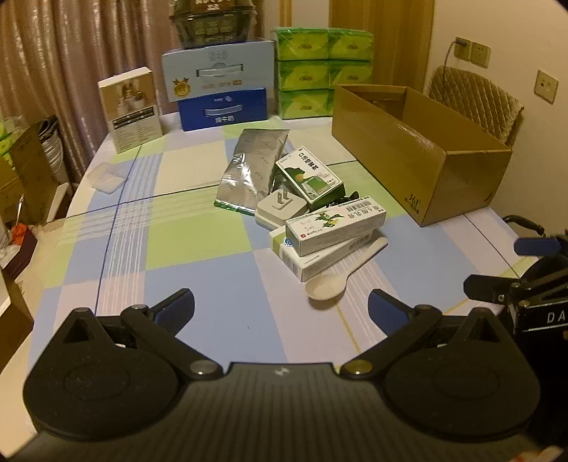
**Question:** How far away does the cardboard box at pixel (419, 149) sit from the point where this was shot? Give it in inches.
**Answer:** 13.1

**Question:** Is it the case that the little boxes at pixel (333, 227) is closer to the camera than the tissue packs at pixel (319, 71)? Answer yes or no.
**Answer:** yes

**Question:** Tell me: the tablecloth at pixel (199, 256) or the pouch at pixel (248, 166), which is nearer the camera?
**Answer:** tablecloth

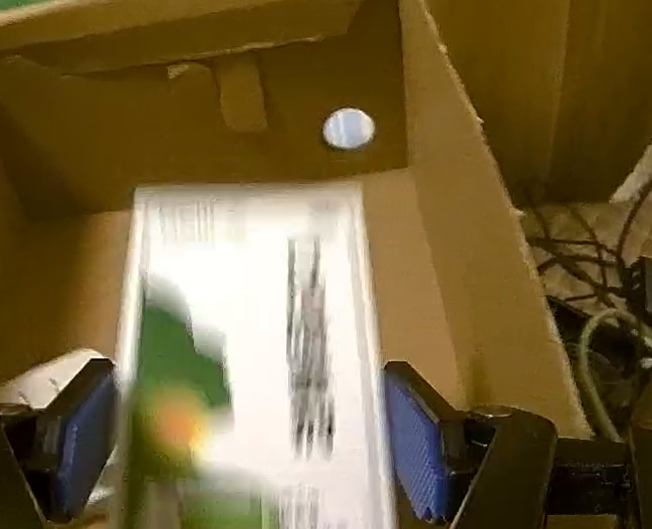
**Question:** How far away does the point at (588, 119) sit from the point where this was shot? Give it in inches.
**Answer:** 33.9

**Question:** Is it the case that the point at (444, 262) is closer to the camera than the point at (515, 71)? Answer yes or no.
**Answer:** yes

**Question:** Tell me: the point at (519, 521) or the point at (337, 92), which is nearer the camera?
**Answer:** point at (519, 521)

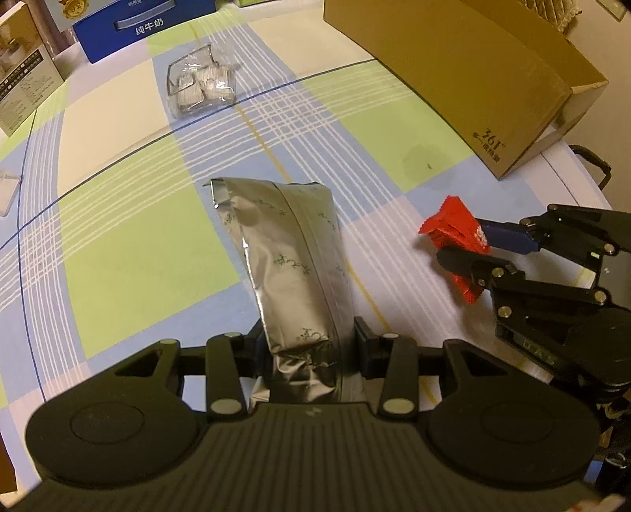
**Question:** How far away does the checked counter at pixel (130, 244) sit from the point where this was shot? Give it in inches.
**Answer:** 8.2

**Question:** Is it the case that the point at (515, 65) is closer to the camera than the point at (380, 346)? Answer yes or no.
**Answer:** no

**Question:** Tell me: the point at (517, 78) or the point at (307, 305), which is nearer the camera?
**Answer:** point at (307, 305)

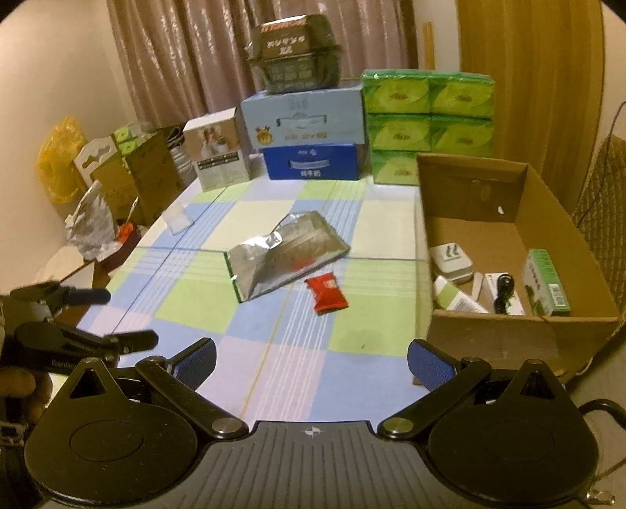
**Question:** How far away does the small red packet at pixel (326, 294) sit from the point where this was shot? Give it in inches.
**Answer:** 16.0

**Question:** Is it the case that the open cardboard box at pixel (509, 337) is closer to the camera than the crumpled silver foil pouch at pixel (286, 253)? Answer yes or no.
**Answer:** yes

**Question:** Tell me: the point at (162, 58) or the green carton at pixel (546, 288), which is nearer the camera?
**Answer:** green carton at pixel (546, 288)

